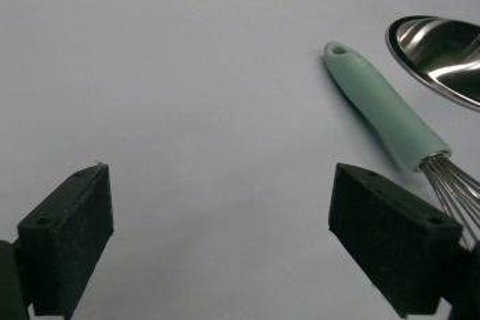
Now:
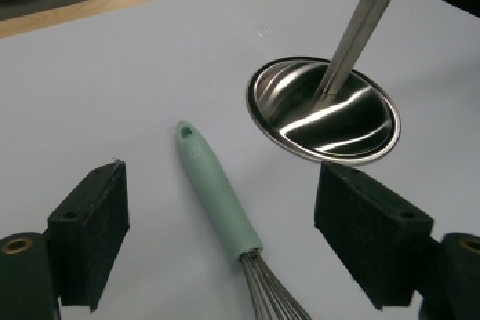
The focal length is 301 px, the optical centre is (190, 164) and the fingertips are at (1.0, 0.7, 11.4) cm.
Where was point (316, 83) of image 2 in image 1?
[471, 34]
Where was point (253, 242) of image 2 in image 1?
[437, 145]
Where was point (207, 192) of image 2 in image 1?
[372, 100]
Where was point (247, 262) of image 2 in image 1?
[431, 170]
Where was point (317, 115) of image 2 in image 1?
[477, 64]
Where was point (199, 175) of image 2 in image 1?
[359, 85]
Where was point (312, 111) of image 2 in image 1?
[470, 58]
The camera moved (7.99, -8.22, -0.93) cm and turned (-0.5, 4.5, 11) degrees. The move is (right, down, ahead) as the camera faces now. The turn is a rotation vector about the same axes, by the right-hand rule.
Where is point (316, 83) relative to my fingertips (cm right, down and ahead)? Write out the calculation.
Same point in image 1: (471, 34)
Lens distortion: small
With the camera's turn undone = (471, 34) rotated by (0.5, -4.5, -11) degrees = (403, -7)
Parallax in y = -7 − 83 = -90 px
Pixels from centre = -7 − 164 = -171 px
Depth = (focal length × move down − pixels from centre × move ahead) ÷ parallax = (301 × (-8.22) − (-171) × (-0.93)) ÷ (-90) = (-2474.22 − 159.03) ÷ (-90) = -2633.25 ÷ (-90) = 29.3 cm
Right of the camera = (x − centre x) × depth ÷ focal length = (316 − 190) × 29.3 ÷ 301 = 12.3 cm
Down from the camera = (y − centre y) × depth ÷ focal length = (83 − 164) × 29.3 ÷ 301 = -7.9 cm
From the fingertips = (right, down, depth) − fingertips = (12.3, -7.9, 29.3) − (1.0, 0.7, 11.4) = (11.3, -8.6, 17.9) cm
Between the fingers? no
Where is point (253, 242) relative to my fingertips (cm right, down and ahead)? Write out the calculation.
Same point in image 1: (437, 145)
Lens distortion: small
With the camera's turn undone = (437, 145) rotated by (0.5, -4.5, -11) degrees = (392, 102)
Parallax in y = 102 − 242 = -140 px
Pixels from centre = 102 − 164 = -62 px
Depth = (focal length × move down − pixels from centre × move ahead) ÷ parallax = (301 × (-8.22) − (-62) × (-0.93)) ÷ (-140) = (-2474.22 − 57.66) ÷ (-140) = -2531.88 ÷ (-140) = 18.1 cm
Right of the camera = (x − centre x) × depth ÷ focal length = (253 − 190) × 18.1 ÷ 301 = 3.8 cm
Down from the camera = (y − centre y) × depth ÷ focal length = (242 − 164) × 18.1 ÷ 301 = 4.7 cm
From the fingertips = (right, down, depth) − fingertips = (3.8, 4.7, 18.1) − (1.0, 0.7, 11.4) = (2.8, 4.0, 6.7) cm
Between the fingers? no
